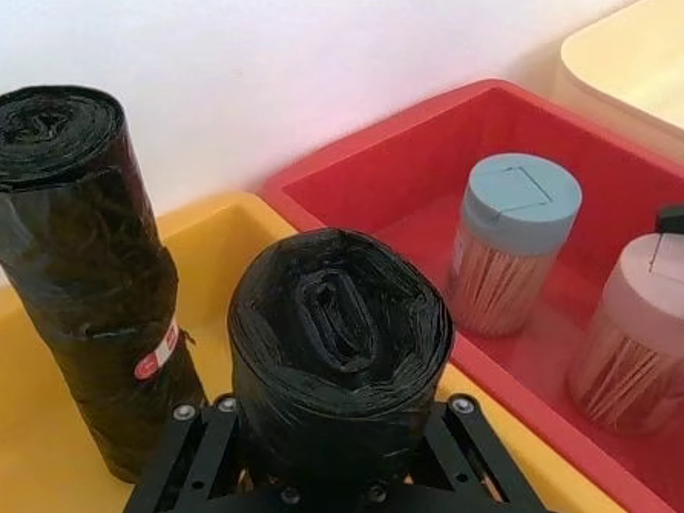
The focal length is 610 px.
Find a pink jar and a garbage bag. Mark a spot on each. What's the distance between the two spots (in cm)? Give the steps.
Pink jar: at (664, 327), depth ≈ 22.9 cm
Garbage bag: at (344, 327), depth ≈ 11.3 cm
Gap in the image plane ≈ 13.1 cm
Depth gap = 22.9 − 11.3 = 11.6 cm
Distance = √(gap in the image plane² + depth gap²) = √(13.1² + 11.6²) = 17.5 cm
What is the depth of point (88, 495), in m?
0.26
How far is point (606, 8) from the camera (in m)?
0.43
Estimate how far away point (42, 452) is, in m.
0.28
